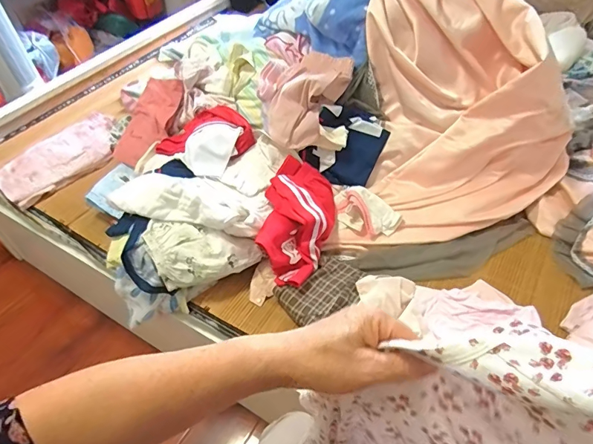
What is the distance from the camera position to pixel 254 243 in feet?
2.790

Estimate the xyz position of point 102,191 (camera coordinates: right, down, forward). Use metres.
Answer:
(-0.464, -0.074, 0.998)

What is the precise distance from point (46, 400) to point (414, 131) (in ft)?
2.771

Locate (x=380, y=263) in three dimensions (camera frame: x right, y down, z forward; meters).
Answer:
(0.178, 0.087, 0.878)

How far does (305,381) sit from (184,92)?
2.743ft

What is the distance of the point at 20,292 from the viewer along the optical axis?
1.355m

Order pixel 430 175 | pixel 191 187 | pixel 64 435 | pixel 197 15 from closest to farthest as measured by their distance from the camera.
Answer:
1. pixel 64 435
2. pixel 191 187
3. pixel 430 175
4. pixel 197 15

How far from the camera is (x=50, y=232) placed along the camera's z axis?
105.4 centimetres

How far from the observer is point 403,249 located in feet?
2.948

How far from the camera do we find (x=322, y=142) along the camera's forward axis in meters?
0.935

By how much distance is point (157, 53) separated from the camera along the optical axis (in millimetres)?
1535

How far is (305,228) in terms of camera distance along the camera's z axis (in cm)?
81.6

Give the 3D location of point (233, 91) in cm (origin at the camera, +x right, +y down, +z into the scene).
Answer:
(-14.9, -30.9, 98.7)

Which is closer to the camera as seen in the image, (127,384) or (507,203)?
(127,384)

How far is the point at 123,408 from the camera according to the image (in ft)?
0.979

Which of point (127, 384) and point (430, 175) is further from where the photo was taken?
point (430, 175)

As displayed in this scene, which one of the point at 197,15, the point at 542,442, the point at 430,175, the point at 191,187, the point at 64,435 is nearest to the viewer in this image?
the point at 542,442

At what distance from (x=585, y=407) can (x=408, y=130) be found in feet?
2.596

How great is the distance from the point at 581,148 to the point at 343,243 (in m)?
0.668

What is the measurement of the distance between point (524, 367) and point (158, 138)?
91.0 cm

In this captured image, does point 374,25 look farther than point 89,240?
No

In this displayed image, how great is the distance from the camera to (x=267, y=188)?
0.892 m

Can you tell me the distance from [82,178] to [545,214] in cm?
116.7
